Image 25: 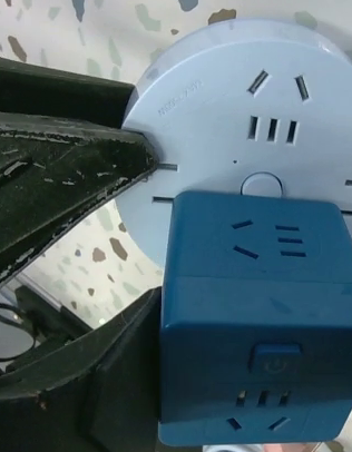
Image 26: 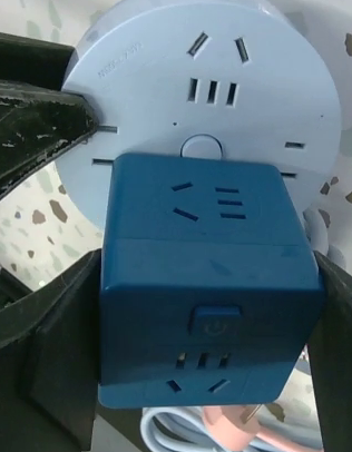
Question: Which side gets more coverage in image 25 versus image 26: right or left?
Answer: Left.

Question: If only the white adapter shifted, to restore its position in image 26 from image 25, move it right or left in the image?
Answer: Left.

